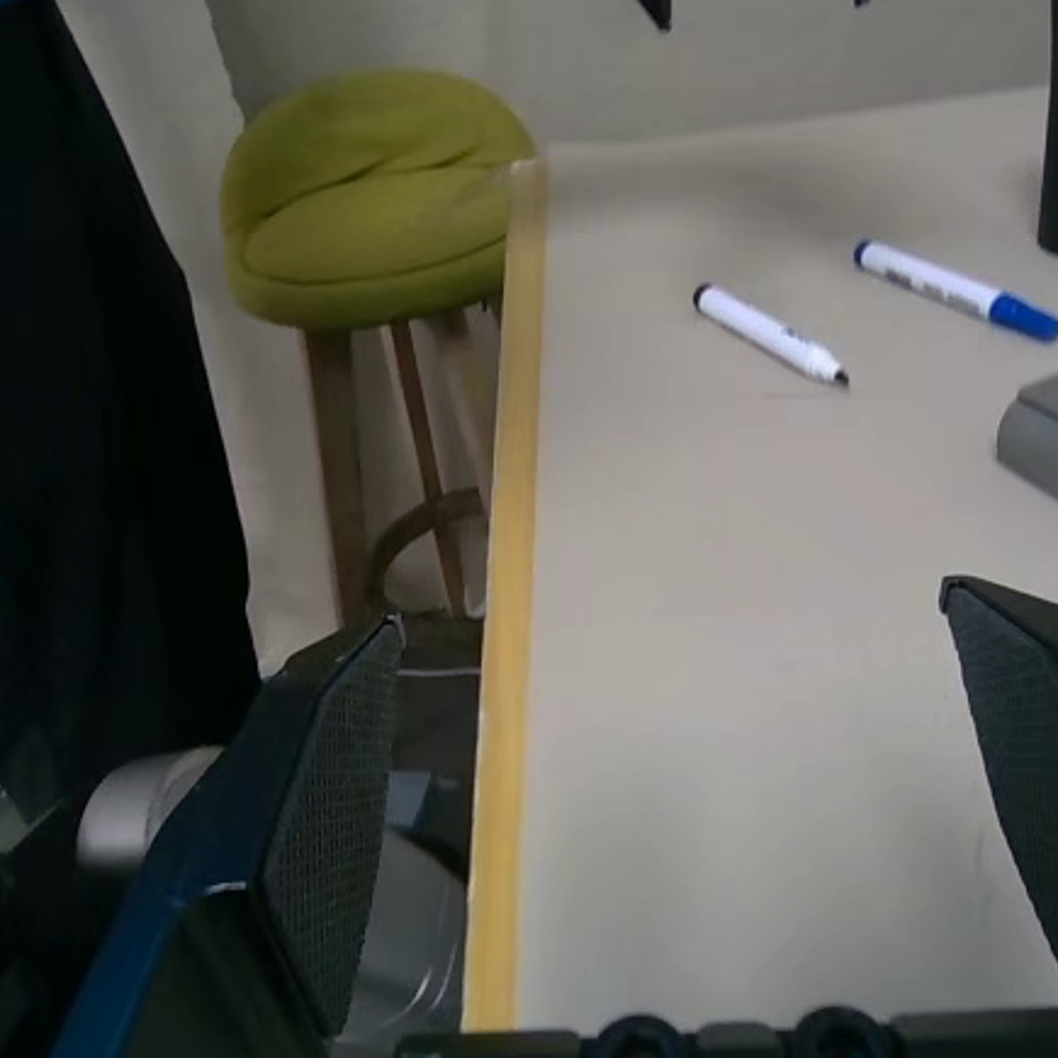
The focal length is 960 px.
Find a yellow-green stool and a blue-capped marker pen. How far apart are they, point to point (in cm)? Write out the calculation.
Yellow-green stool: pixel (366, 188), depth ≈ 99.6 cm
Blue-capped marker pen: pixel (886, 261), depth ≈ 49.1 cm
Gap across the image ≈ 46.8 cm
Depth gap = 99.6 - 49.1 = 50.5 cm
Straight-line distance = √(gap across the image² + depth gap²) = √(46.8² + 50.5²) = 68.9 cm
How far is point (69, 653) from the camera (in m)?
0.575
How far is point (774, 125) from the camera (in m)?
0.754
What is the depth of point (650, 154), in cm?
73.4
